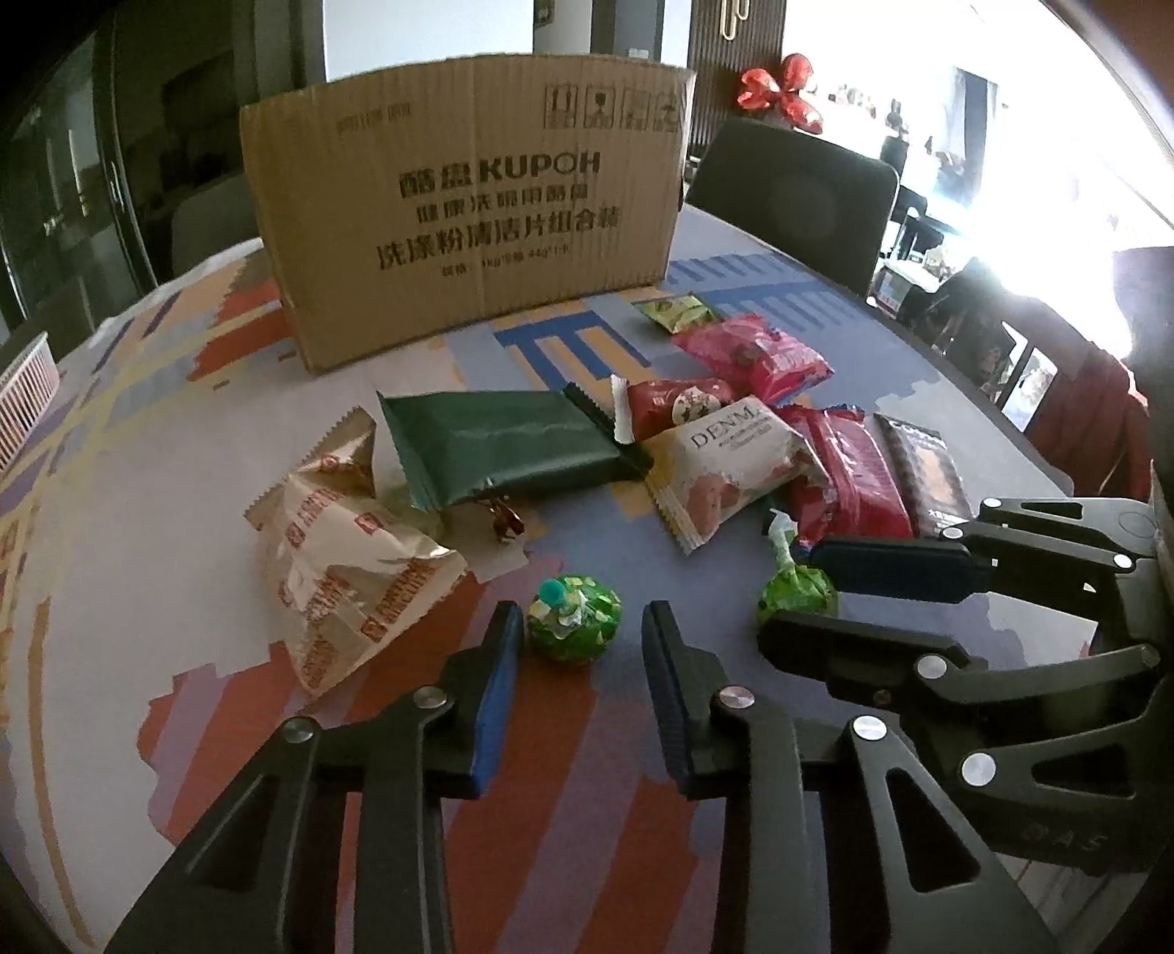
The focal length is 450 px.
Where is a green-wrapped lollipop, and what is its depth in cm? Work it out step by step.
Location: (572, 617)
Endpoints: (553, 658), (593, 578)
Span in pixels = √((593 − 553)² + (658 − 578)²) = 89 px
True span ≈ 2.3 cm
Distance = focal length × true span / span in pixels = 450 × 2.3 / 89 = 11.6 cm
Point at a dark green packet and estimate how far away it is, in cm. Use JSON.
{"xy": [467, 445], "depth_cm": 12.6}
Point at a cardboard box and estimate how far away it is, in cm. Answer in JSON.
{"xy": [422, 197], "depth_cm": 16.0}
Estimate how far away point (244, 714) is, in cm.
10.1
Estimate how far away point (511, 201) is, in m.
0.183
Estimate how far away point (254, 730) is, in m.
0.099
